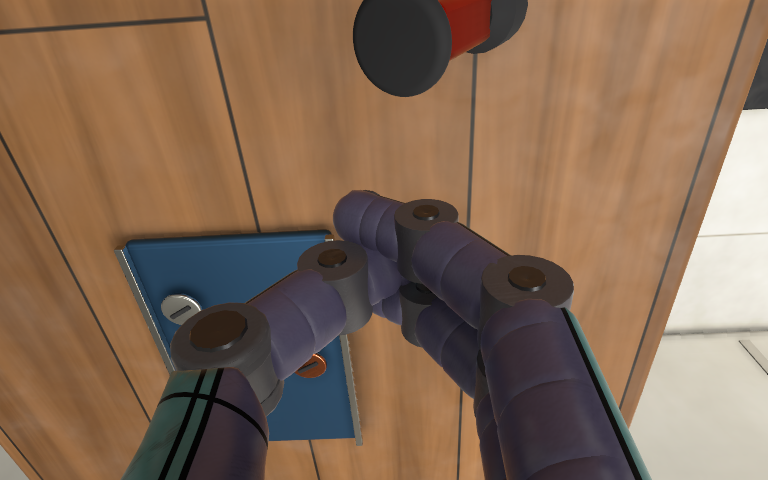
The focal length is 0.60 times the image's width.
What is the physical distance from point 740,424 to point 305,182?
4.534 ft

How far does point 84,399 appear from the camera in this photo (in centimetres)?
41.1

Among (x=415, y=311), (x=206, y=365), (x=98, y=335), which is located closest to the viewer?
(x=206, y=365)

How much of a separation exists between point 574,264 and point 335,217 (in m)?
0.28

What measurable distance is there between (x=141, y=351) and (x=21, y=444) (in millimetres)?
193

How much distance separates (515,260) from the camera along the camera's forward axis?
65 millimetres

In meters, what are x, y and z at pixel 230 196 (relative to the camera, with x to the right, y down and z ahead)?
(-0.098, -0.028, 0.302)

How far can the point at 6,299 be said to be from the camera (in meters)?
0.35

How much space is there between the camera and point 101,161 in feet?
0.95

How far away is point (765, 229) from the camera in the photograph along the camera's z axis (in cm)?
125.3

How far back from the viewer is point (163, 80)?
0.863ft

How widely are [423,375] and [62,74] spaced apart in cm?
32.2

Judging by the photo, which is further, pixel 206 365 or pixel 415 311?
pixel 415 311

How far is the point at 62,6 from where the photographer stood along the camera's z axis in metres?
0.24

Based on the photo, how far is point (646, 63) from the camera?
0.845 feet

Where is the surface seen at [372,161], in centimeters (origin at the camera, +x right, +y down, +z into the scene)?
(-0.7, -4.8, 28.9)

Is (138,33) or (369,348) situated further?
(369,348)

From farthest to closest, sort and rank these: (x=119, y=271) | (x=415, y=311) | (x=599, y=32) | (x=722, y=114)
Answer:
(x=119, y=271) > (x=722, y=114) > (x=599, y=32) > (x=415, y=311)

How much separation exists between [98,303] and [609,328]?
38.7 centimetres

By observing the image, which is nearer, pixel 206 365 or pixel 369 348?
pixel 206 365

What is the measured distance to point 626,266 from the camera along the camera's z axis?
0.33 metres

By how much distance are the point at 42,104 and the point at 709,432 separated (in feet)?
4.77

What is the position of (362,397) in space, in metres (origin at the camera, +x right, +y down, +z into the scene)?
(-0.019, 0.136, 0.409)
